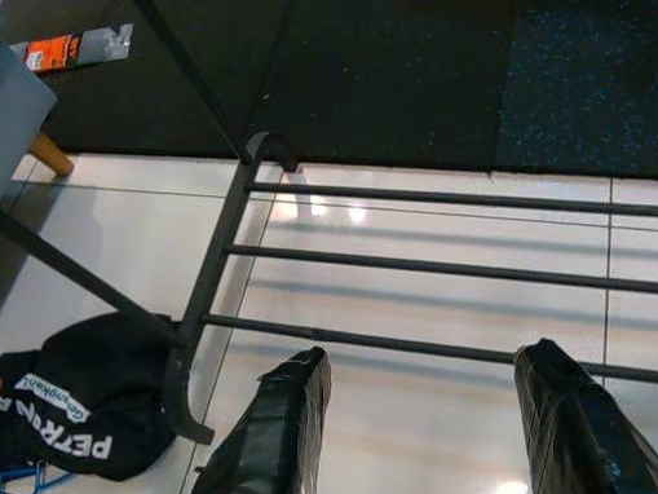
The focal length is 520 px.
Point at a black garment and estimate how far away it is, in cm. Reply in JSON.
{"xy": [63, 414], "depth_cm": 71.2}
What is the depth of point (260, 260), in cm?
81.1
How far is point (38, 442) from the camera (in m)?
0.714
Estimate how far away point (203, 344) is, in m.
0.770
